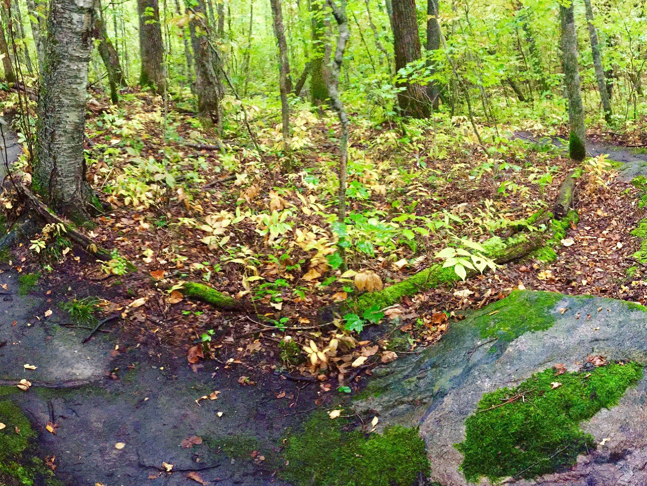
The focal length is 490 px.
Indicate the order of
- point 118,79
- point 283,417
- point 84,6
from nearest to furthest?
1. point 283,417
2. point 84,6
3. point 118,79

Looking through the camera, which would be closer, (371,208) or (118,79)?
(371,208)

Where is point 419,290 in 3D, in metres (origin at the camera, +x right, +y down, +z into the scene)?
(1.28, 0.63, 6.31)

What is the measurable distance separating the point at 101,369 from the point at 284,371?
6.07ft

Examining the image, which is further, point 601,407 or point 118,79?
point 118,79

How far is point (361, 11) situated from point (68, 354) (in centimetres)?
1334

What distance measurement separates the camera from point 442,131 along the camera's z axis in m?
11.3

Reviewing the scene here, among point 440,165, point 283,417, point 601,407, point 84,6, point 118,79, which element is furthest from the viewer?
point 118,79

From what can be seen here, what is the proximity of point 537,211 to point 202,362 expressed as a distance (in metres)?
5.89

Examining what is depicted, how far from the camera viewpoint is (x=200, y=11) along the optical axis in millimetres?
9992

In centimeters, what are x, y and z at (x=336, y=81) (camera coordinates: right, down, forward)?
(16, -183, 554)

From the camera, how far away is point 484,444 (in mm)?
4014

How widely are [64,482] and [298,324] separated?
2687 millimetres

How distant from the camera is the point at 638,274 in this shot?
249 inches

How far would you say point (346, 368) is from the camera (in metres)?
5.34

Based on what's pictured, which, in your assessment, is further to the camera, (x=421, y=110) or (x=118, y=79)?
(x=118, y=79)

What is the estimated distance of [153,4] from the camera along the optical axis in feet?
43.4

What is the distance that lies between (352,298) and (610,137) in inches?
503

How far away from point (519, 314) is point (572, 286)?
1.69 metres

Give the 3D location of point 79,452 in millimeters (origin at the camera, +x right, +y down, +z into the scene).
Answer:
(-2060, 1783, 4366)

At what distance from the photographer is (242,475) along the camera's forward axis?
14.2 feet

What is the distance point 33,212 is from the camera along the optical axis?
6641 millimetres

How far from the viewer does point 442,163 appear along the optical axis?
1068 centimetres
